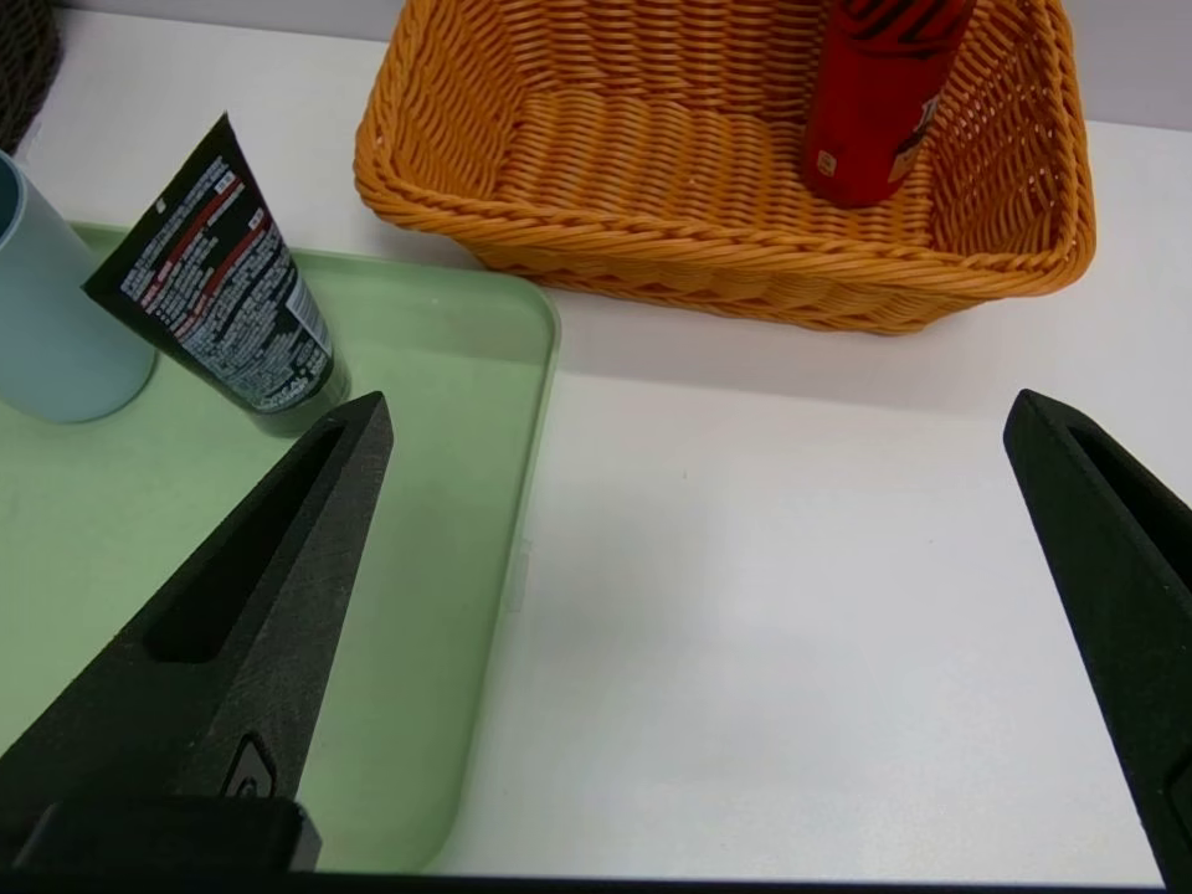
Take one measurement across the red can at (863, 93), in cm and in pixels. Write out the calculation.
True size ≈ 5.3 cm
Edge pixels: (816, 83), (935, 109)
Size in pixels = √((935 − 816)² + (109 − 83)²) = 122 px
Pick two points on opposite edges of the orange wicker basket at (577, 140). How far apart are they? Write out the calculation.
True size ≈ 29.3 cm
Edge pixels: (355, 166), (1087, 166)
Size in pixels = 1087 − 355 = 732 px
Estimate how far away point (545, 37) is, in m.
0.425
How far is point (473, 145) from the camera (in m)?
0.400
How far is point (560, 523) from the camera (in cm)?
35.0
